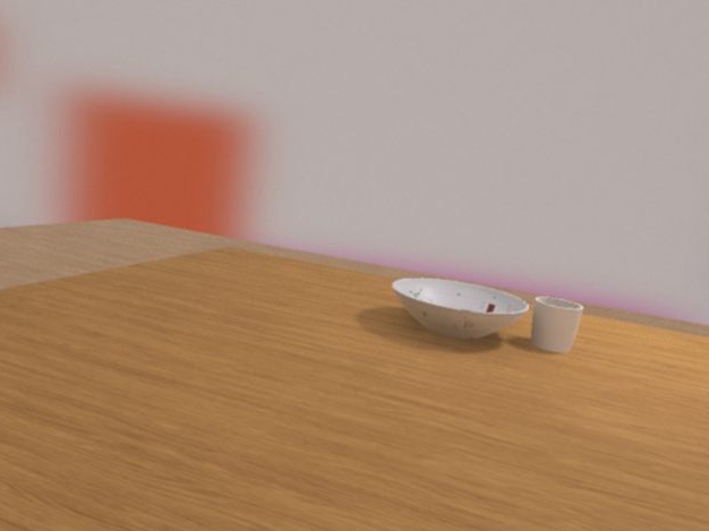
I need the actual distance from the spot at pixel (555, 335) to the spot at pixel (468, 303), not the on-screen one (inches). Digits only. 6.8
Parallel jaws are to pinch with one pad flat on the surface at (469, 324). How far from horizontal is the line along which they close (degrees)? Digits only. 44
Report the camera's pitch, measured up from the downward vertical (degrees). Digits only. 80
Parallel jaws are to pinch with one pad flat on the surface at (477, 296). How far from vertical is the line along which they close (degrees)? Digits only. 51
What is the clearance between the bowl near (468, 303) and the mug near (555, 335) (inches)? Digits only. 0.4
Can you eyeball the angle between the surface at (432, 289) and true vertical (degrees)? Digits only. 39
